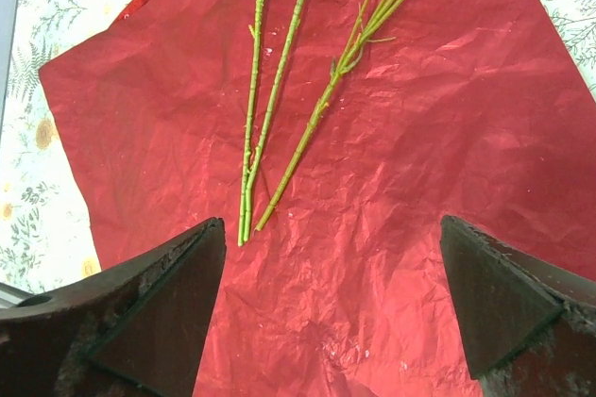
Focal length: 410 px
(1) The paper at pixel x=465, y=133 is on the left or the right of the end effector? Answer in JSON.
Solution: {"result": "right"}
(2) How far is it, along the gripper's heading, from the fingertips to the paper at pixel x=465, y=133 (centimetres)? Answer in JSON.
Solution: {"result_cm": 14.4}
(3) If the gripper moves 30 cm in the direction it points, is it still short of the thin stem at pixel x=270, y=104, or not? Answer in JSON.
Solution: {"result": false}
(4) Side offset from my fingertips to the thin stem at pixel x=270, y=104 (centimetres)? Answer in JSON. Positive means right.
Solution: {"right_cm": -5.9}
